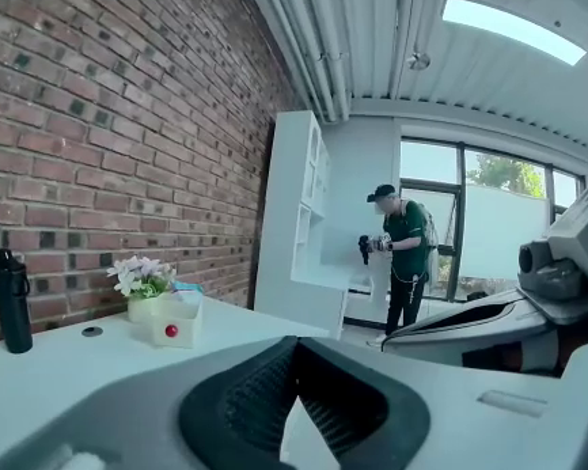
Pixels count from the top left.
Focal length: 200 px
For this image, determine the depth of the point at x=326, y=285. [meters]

Roughly 1.244 m.

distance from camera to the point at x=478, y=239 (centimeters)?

Roughly 220.7 cm.

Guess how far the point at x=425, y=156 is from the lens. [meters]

Roughly 2.376 m.

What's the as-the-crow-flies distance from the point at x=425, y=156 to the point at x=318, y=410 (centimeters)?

Roughly 309.2 cm.

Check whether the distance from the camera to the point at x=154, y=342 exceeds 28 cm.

Yes.

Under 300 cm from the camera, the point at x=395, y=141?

Yes.

